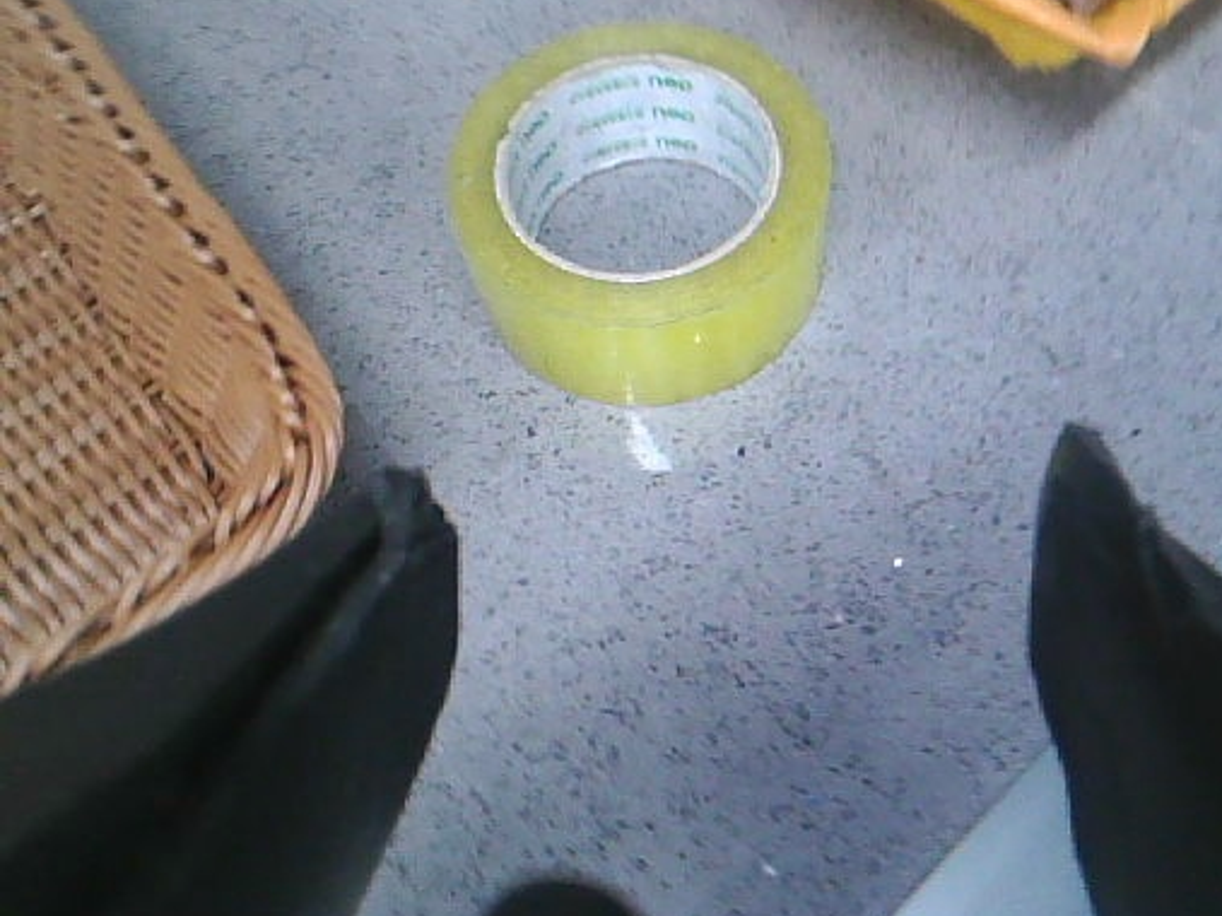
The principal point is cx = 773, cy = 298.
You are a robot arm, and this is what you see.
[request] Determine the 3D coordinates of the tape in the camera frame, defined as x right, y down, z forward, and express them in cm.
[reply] (-5.0, -6.3, 37.0)
